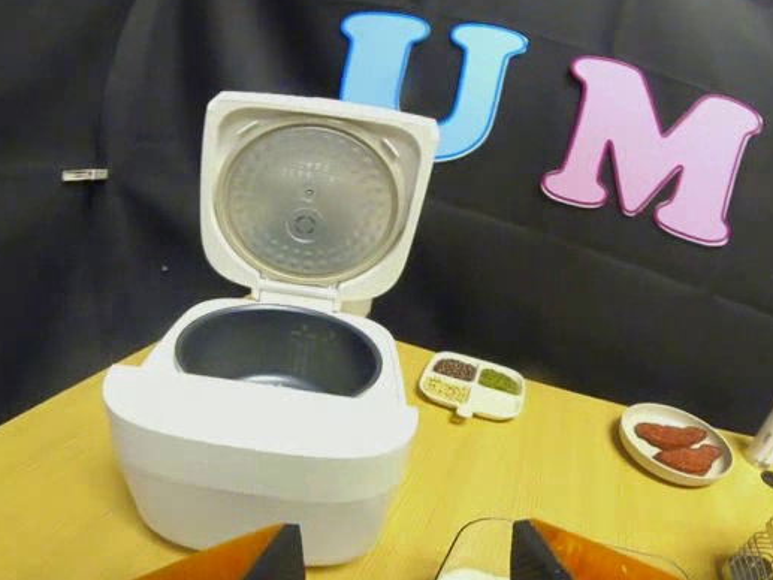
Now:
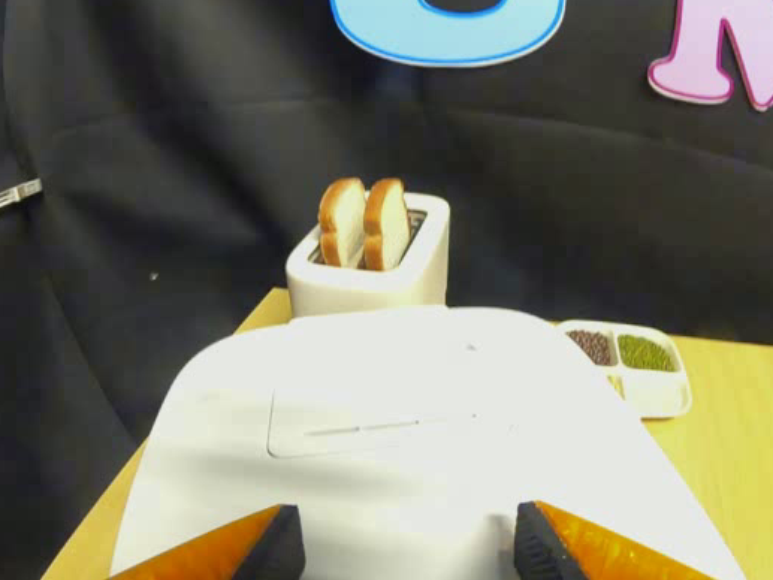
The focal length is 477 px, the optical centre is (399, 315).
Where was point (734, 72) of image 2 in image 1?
[610, 184]
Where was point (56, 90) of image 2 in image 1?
[141, 110]
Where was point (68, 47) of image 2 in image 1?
[159, 81]
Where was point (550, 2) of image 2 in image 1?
[482, 121]
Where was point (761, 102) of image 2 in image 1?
[630, 209]
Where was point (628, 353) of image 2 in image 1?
[485, 378]
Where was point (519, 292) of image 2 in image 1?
[426, 332]
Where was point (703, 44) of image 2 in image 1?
[588, 160]
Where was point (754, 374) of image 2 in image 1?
[588, 414]
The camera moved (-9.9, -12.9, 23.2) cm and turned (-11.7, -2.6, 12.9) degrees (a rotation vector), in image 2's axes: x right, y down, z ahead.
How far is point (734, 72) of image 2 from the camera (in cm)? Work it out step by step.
In image 1: (610, 184)
Lens distortion: too large to triangulate
Depth by eye ≈ 40.2 cm
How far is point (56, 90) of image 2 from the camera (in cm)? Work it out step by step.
In image 1: (141, 110)
Lens distortion: too large to triangulate
Depth by eye ≈ 50.8 cm
